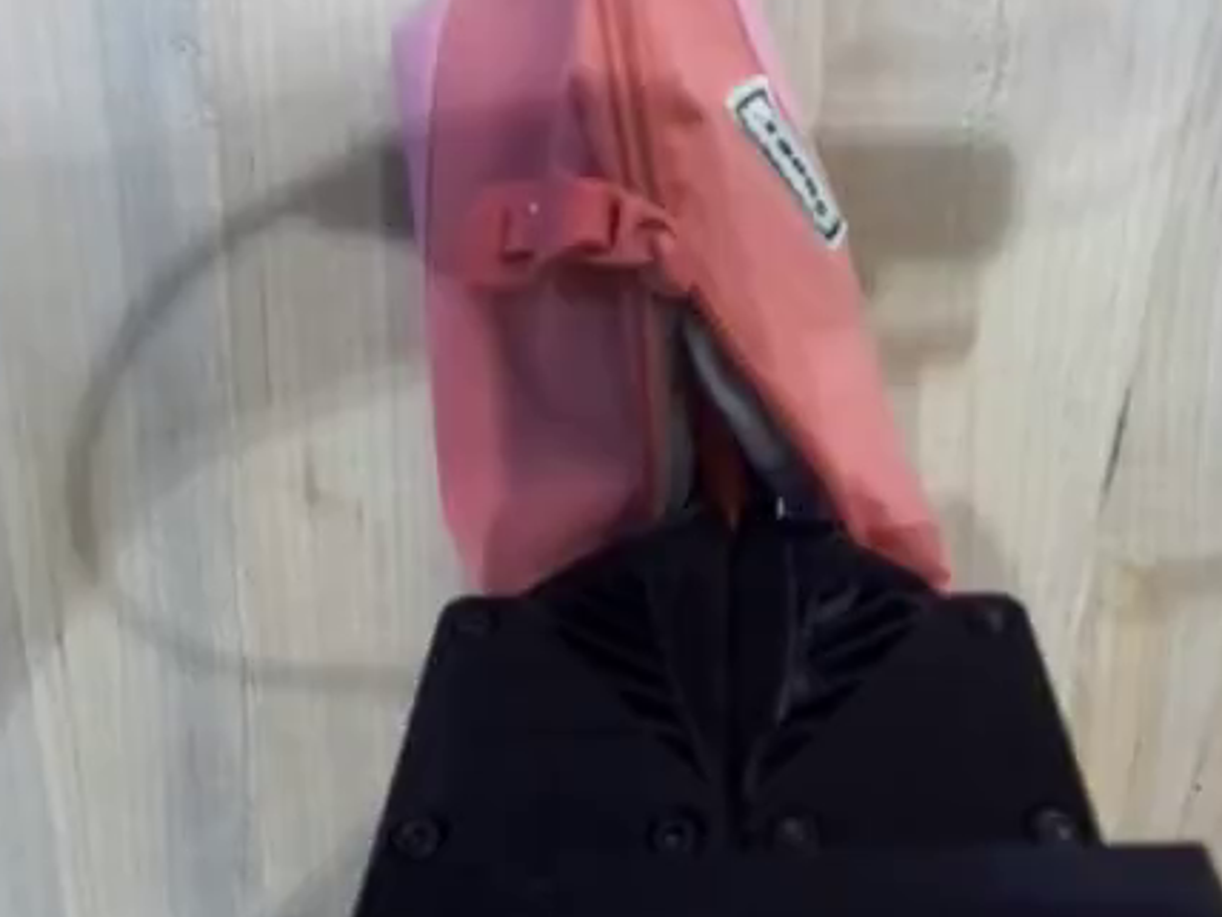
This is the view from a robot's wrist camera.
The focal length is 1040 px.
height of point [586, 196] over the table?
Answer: 9.4cm
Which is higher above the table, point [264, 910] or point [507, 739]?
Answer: Point [507, 739]
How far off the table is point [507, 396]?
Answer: 7.6cm
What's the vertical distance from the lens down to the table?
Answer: 25.8cm
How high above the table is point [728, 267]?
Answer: 9.3cm
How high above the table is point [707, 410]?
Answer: 9.4cm
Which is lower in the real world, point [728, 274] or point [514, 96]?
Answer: Point [514, 96]
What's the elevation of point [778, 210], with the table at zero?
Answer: 8.1cm
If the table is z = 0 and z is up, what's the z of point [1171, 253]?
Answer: 0.0cm
